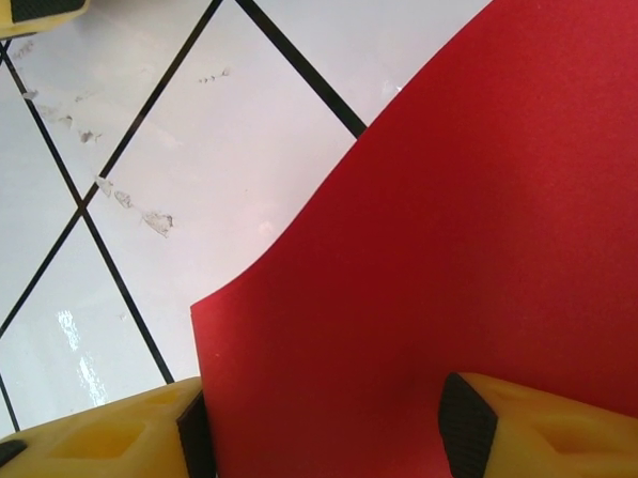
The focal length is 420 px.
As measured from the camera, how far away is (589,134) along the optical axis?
80 millimetres

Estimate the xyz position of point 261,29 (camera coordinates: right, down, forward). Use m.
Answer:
(-0.017, -0.061, 0.122)

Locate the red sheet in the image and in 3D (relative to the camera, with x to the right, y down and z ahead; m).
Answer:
(466, 249), at (0.032, 0.002, 0.090)

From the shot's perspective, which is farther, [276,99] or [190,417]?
[276,99]

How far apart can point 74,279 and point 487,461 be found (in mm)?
161

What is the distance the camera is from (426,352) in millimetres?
93

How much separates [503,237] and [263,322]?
65 mm

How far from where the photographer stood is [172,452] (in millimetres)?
68

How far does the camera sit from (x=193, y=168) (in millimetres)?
135

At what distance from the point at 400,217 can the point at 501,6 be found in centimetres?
5.0

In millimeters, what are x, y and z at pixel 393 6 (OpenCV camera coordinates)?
(18, -56, 102)

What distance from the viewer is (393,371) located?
0.098 meters

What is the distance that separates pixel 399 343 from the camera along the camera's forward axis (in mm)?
97

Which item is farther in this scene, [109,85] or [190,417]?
[109,85]

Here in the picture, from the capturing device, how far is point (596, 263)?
8.0cm

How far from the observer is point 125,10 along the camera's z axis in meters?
0.155

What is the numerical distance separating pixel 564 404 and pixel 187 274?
0.108 metres

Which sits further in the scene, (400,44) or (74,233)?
(74,233)
